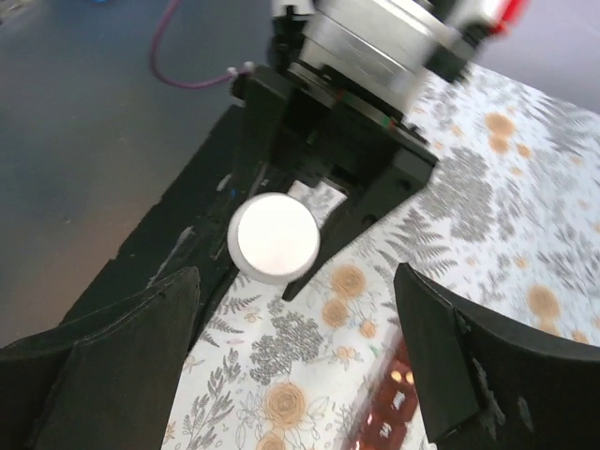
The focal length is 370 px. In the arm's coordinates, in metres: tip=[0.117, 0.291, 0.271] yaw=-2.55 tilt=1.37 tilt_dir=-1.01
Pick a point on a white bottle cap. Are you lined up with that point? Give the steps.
White bottle cap: at (274, 236)
Going straight down, the gripper lands at: (267, 367)
Offset right in the picture ≈ -0.010 m
Offset up in the picture ≈ 0.027 m
Picture right, in the arm's axes = (cos(yaw), sin(yaw)) = (cos(-2.55), sin(-2.55)) = (-0.830, -0.558)
Picture up, in the arm's axes = (-sin(yaw), cos(yaw)) = (0.558, -0.830)
Move = offset right × picture right + offset up × picture up = -0.010 × (-0.830, -0.558) + 0.027 × (0.558, -0.830) = (0.023, -0.017) m
New position = tip + move = (0.117, 0.291) + (0.023, -0.017) = (0.140, 0.274) m
Length of the move = √(0.023² + (-0.017)²) = 0.029 m
Lined up (within 0.02 m)? 0.029 ≥ 0.02, so no
